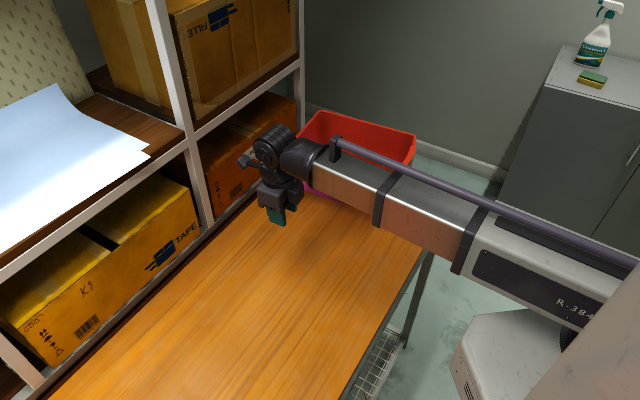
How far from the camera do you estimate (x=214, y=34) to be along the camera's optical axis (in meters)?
0.925

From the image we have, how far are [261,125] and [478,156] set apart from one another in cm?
181.0

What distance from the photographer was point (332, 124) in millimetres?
1351

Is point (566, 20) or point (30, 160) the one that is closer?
point (30, 160)

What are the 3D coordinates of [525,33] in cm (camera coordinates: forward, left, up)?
(211.2, -99.4, 80.5)

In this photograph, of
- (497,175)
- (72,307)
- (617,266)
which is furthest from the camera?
(497,175)

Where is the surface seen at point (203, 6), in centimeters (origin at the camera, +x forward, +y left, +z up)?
(87.0, 23.2, 38.5)

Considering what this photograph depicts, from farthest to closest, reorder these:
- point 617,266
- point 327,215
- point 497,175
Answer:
point 497,175, point 327,215, point 617,266

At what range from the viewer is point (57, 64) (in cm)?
96.0

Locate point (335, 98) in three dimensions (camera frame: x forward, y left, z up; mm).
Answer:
(2965, -105, 689)

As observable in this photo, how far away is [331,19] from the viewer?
2.621 metres

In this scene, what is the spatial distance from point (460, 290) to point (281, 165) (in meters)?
1.598

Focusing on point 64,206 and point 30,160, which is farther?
point 30,160

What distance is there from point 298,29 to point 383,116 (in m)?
1.719

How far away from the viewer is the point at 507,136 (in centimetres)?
247.6

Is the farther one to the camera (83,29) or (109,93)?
(83,29)

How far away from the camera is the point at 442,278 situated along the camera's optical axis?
7.059 ft

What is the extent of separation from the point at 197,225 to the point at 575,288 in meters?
0.861

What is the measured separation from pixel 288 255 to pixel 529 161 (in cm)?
139.3

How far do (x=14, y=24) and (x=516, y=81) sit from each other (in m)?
2.164

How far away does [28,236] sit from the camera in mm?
729

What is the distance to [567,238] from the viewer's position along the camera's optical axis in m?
0.566

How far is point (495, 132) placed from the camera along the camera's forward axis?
2.500 meters
